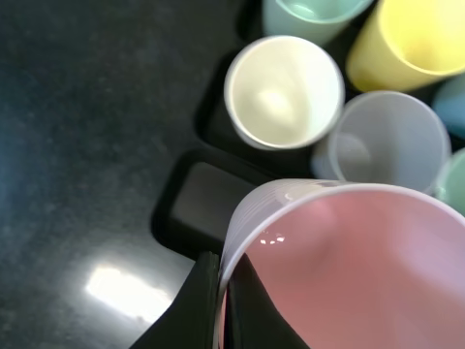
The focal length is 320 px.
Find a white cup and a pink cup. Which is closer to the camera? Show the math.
White cup: at (284, 92), depth ≈ 23.3 cm
Pink cup: at (367, 271), depth ≈ 11.8 cm
Depths: 11.8 < 23.3
Closer: pink cup
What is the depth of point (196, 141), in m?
0.295
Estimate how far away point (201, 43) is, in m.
0.305
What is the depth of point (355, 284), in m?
0.123
